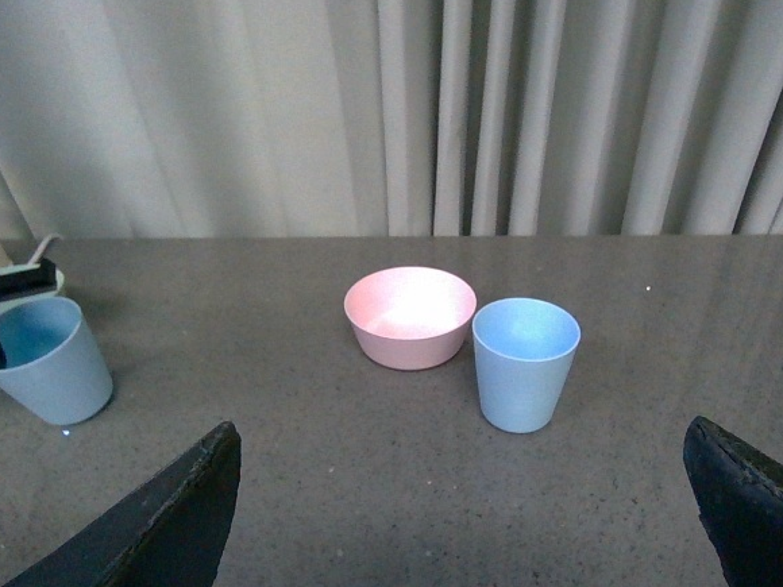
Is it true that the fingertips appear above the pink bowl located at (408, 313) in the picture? No.
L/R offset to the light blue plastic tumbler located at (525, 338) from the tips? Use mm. Close to 78 mm to the right.
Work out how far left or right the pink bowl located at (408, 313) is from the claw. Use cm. It comes to 1.7 cm to the left.
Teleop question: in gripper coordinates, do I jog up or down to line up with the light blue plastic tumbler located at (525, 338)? Shift down.
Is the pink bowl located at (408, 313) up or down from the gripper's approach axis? Move the gripper down.
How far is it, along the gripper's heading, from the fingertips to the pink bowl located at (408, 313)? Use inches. Roughly 15.5 in ahead of the tips.
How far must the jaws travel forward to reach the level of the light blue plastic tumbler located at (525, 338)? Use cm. It's 28.5 cm.
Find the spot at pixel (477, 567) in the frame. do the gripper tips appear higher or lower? The gripper tips are higher in the frame.
